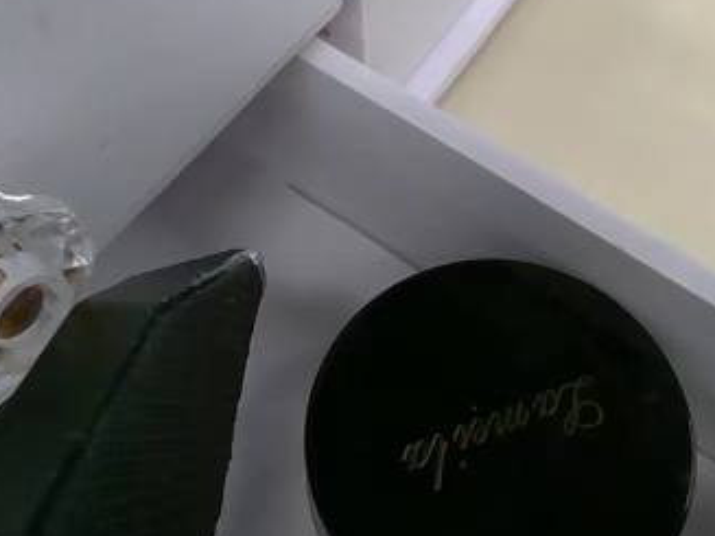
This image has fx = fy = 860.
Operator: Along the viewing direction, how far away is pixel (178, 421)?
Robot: I'd estimate 79 mm.
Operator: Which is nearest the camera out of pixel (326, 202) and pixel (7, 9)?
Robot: Pixel (7, 9) is the nearer one.
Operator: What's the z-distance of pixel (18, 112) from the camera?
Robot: About 87 mm from the camera.
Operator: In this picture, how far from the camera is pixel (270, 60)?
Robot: 120 mm, roughly.
